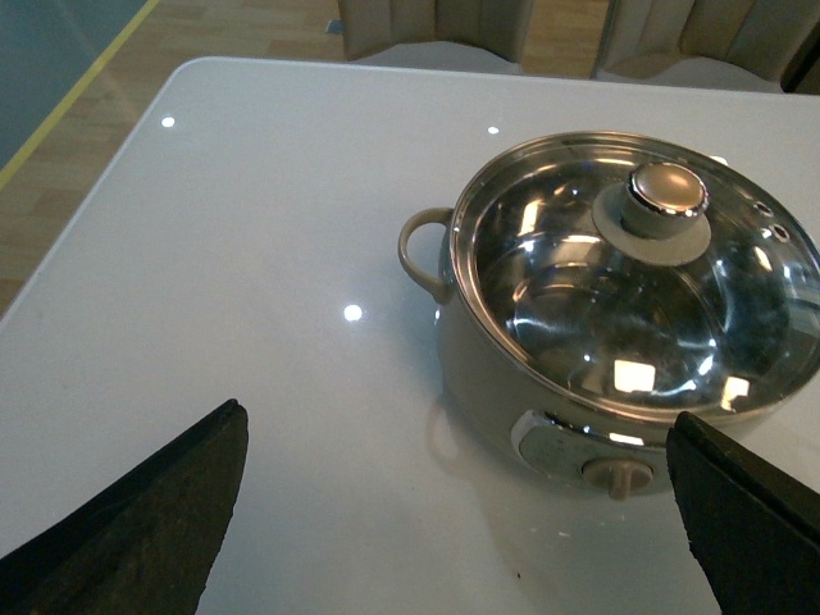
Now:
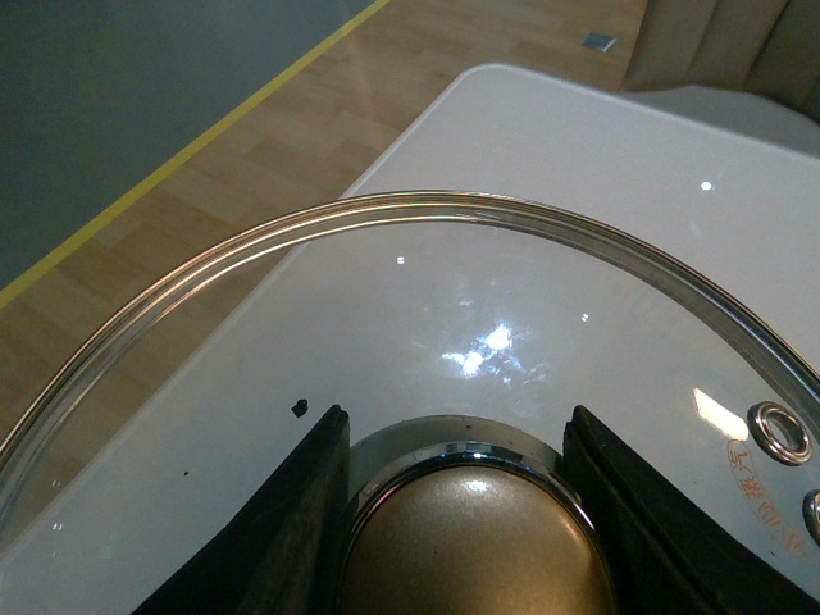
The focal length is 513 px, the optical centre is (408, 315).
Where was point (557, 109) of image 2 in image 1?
[254, 80]
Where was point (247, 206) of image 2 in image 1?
hidden
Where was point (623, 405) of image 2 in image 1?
[320, 249]
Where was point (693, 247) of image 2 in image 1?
[361, 146]
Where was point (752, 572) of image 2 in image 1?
on the gripper
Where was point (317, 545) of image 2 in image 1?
on the gripper
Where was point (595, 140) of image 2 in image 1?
[285, 95]
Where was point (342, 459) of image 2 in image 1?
on the gripper
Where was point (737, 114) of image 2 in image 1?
[436, 58]
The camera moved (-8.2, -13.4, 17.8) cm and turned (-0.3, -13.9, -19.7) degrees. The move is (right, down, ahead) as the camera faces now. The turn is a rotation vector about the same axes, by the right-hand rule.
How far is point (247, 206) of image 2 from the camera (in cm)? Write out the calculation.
Same point in image 1: hidden, so can't triangulate
Depth ≈ 156.5 cm
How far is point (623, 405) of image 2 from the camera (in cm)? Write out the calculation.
Same point in image 1: (320, 249)
Lens distortion: small
With the camera's turn undone = (320, 249) rotated by (0.3, 13.9, 19.7) degrees = (471, 242)
Parallax in y = 242 - 405 = -163 px
Pixels from centre = 242 - 315 = -73 px
Depth = (focal length × move down - pixels from centre × move ahead) / parallax = (513 × (-13.4) - (-73) × 17.8) / (-163) = (-6874.2 - (-1299.4)) / (-163) = -5574.8 / (-163) = 34.2 cm
